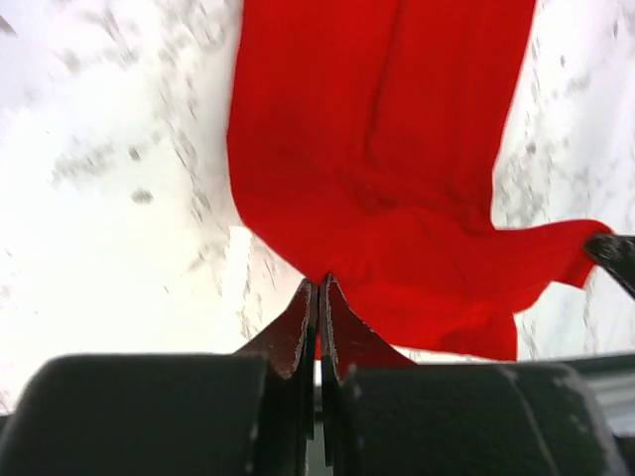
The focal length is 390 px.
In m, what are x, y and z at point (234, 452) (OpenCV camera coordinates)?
(-0.007, 0.016, 0.029)

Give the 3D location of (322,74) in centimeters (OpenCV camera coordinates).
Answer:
(0.0, -11.0, 26.0)

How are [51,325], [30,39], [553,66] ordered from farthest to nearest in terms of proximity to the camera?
[553,66], [51,325], [30,39]

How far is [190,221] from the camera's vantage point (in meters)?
0.25

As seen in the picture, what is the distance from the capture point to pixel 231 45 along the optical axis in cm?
23.5

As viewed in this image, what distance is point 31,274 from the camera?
218 mm

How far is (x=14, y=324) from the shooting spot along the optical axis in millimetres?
220

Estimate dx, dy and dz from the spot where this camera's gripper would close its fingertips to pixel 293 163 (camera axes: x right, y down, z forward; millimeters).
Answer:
(-18, -70, 113)

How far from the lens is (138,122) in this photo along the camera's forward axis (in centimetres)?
22.4

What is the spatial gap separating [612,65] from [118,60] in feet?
1.47

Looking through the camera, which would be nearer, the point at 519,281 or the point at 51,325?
the point at 51,325

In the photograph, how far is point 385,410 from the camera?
1.21 inches

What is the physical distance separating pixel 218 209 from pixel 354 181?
0.323ft

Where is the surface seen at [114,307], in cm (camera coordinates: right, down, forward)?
(-13.0, 4.3, 24.1)

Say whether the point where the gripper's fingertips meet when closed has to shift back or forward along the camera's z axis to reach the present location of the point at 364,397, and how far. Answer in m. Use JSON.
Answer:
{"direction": "back", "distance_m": 0.116}

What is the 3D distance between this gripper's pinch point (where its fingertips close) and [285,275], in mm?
139

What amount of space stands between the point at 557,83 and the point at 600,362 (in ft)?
1.24

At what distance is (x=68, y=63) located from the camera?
0.669ft

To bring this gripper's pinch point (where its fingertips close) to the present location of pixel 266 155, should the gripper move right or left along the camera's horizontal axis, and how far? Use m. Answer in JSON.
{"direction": "left", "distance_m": 0.035}

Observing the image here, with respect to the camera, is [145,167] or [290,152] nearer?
[145,167]

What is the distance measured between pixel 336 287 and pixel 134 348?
0.18 metres

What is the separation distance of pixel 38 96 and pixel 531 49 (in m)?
0.37

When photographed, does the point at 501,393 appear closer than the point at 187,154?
Yes

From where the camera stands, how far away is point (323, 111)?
265 mm

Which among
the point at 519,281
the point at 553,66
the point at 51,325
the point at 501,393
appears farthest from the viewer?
the point at 553,66

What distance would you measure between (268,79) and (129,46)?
0.262 ft

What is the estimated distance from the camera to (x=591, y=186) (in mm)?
418
